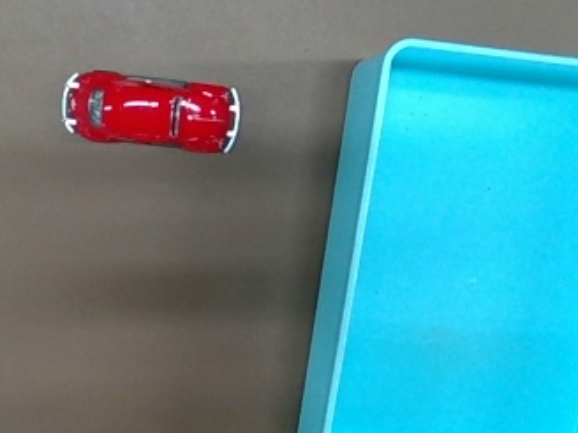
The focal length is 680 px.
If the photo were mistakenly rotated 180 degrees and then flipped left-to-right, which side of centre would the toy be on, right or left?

left

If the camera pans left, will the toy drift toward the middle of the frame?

yes

